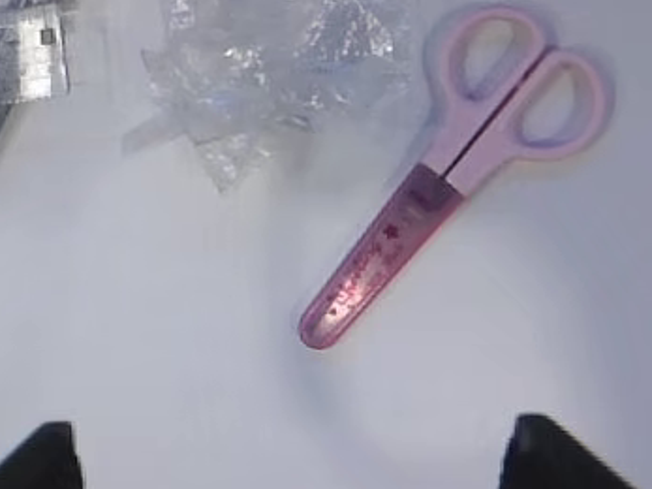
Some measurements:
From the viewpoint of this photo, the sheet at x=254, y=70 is 0.302 metres away.
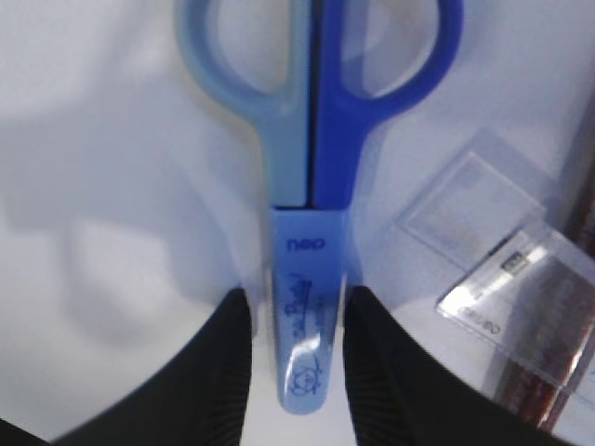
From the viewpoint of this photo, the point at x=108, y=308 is 0.123 metres away.
